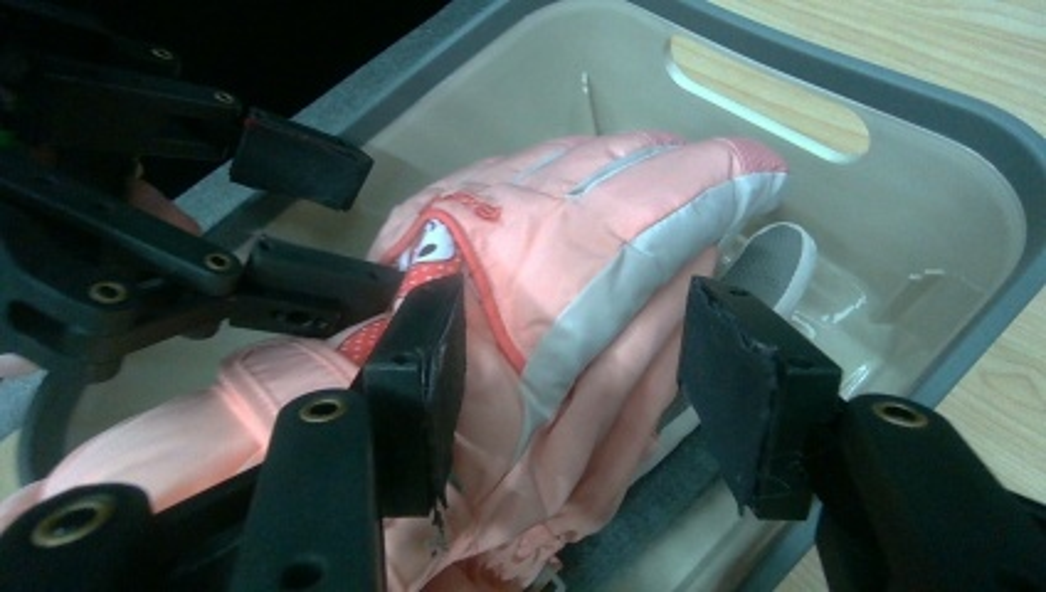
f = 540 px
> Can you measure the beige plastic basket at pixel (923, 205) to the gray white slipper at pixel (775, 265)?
2 inches
